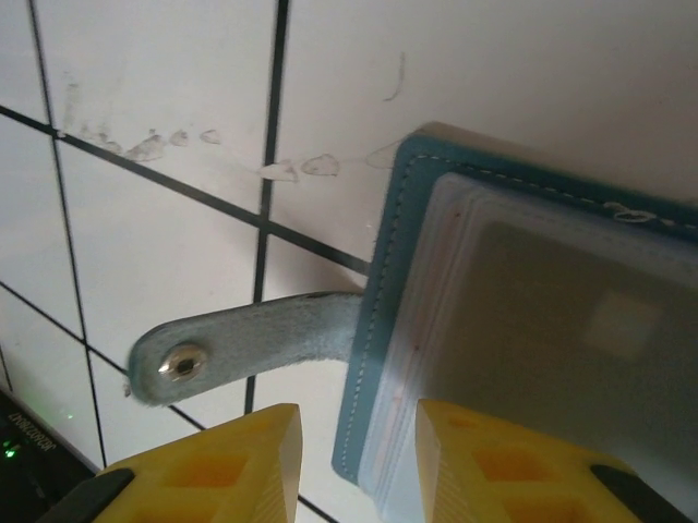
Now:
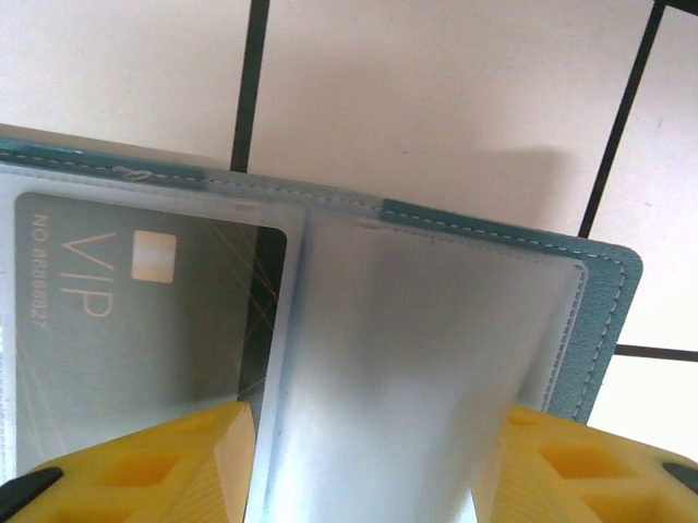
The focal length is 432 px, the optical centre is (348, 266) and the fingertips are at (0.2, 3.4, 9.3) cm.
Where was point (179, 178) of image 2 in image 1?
[694, 228]
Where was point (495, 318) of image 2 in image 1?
out of view
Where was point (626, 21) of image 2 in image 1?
out of view
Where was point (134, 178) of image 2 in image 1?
[629, 219]
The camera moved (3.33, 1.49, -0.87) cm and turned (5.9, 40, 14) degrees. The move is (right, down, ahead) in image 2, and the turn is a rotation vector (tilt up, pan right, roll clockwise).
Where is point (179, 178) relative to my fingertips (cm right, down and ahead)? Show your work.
Match in image 1: (694, 228)
Lens distortion: small
Corrected for the turn = (694, 228) rotated by (-5.9, -40, -14) degrees = (330, 246)
Disparity in x = 330 - 179 = 151 px
Pixels from centre = 330 - 348 = -18 px
Depth = (focal length * move right - pixels from centre * move ahead) / disparity = (432 * 3.33 - (-18) * (-0.87)) / 151 = (1438.56 - 15.66) / 151 = 1422.9 / 151 = 9.4 cm
Right of the camera = (x - centre x) * depth / focal length = (179 - 348) * 9.4 / 432 = -3.7 cm
Down from the camera = (y - centre y) * depth / focal length = (178 - 266) * 9.4 / 432 = -1.9 cm
Offset = (right, down, depth) - fingertips = (-3.7, -1.9, 9.4) - (0.2, 3.4, 9.3) = (-3.9, -5.3, 0.1) cm
Would closing now pinch that exact spot? no
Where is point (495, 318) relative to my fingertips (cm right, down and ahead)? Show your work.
Match in image 1: out of view, so can't triangulate
Depth ≈ 9.4 cm
Right of the camera = (x - centre x) * depth / focal length = (495 - 348) * 9.4 / 432 = 3.2 cm
Down from the camera = (y - centre y) * depth / focal length = (318 - 266) * 9.4 / 432 = 1.1 cm
Offset = (right, down, depth) - fingertips = (3.2, 1.1, 9.4) - (0.2, 3.4, 9.3) = (3.0, -2.3, 0.1) cm
Would closing now pinch that exact spot? no
